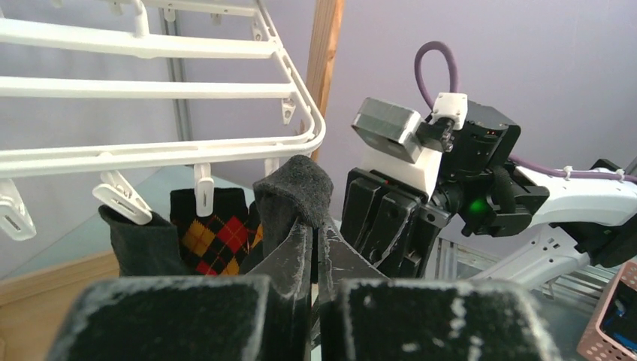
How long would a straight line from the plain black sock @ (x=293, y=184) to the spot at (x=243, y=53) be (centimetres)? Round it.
32
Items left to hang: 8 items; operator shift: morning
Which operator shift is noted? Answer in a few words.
Morning
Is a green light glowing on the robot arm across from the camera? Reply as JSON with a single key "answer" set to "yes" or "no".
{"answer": "yes"}
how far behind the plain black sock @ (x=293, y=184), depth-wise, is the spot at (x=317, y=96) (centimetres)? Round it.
36
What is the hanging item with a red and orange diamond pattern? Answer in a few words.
An argyle sock
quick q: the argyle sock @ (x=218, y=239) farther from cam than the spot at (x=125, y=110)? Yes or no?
No
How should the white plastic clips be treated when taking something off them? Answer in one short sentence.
Squeeze each clip open gently before pulling the item free.
